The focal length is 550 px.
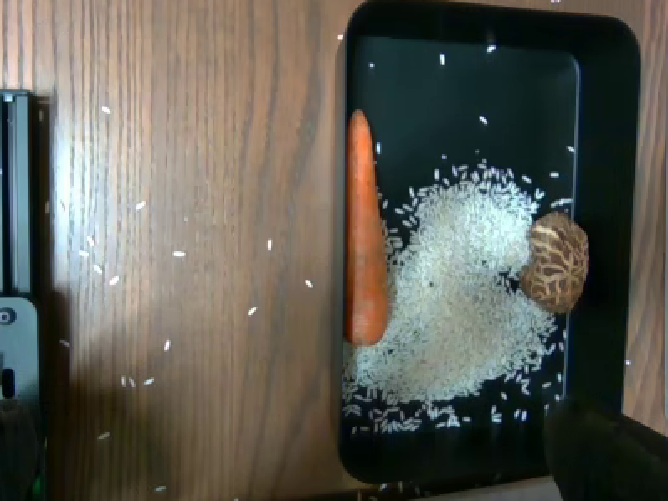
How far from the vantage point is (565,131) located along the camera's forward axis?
1.202 ft

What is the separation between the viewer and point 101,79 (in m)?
0.285

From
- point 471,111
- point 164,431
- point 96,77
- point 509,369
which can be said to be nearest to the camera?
point 96,77

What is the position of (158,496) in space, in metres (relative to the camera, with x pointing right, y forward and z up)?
(-0.105, 0.320, -0.147)

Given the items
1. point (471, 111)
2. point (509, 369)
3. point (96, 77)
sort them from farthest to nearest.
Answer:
point (509, 369) → point (471, 111) → point (96, 77)

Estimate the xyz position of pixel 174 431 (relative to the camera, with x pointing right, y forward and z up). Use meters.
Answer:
(-0.095, 0.318, -0.107)

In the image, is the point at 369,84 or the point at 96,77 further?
the point at 369,84

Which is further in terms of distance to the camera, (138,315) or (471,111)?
(471,111)

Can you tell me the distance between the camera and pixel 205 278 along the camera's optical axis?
0.313 meters

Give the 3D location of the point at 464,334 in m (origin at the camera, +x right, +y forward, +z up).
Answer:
(0.083, 0.360, -0.054)

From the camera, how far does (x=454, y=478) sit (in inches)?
14.40

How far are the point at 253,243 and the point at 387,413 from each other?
0.138 meters

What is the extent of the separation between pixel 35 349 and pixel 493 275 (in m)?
0.273

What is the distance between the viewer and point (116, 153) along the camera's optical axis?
11.48 inches

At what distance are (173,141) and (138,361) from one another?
0.418 ft

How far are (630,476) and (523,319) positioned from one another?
0.306 meters

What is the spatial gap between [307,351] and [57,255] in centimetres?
15.5

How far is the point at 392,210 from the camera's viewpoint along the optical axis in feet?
1.105

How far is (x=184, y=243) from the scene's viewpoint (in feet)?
1.011

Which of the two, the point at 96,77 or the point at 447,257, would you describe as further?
the point at 447,257

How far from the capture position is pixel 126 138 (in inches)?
11.51

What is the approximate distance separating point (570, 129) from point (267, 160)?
0.664 feet

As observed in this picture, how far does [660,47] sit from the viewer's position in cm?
38.5
